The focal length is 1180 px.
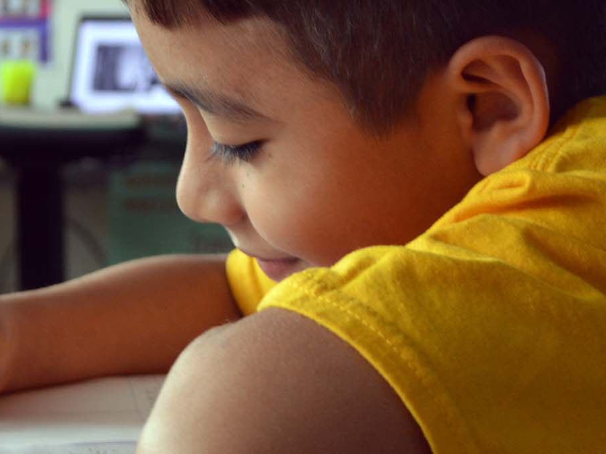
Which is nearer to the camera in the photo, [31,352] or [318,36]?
[318,36]

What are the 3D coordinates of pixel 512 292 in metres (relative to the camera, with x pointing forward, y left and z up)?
(0.33, -0.06, -0.02)

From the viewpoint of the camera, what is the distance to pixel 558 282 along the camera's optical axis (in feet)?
1.12

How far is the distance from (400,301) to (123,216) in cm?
282

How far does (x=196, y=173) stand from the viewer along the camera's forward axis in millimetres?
513

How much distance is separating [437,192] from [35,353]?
283mm

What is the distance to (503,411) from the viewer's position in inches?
12.4

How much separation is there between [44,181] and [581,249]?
229cm

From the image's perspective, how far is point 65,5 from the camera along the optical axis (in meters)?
3.21

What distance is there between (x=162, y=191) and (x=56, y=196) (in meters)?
0.50

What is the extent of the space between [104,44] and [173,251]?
0.59 meters

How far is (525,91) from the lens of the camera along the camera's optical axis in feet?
1.47

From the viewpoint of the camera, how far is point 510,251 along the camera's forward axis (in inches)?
13.7

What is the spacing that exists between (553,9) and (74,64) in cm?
276

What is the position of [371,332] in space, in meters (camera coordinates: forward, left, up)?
(0.31, -0.02, -0.03)

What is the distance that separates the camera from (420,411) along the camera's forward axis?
31cm

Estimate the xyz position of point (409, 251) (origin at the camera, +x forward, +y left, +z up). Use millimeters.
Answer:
(336, -29, -7)

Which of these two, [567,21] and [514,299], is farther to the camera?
[567,21]

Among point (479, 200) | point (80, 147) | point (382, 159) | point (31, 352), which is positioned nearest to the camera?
point (479, 200)

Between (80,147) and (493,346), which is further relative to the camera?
(80,147)

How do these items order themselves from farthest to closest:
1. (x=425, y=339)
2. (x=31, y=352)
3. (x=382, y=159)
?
1. (x=31, y=352)
2. (x=382, y=159)
3. (x=425, y=339)

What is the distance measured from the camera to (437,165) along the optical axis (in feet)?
1.53

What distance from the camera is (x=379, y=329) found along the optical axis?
31 cm
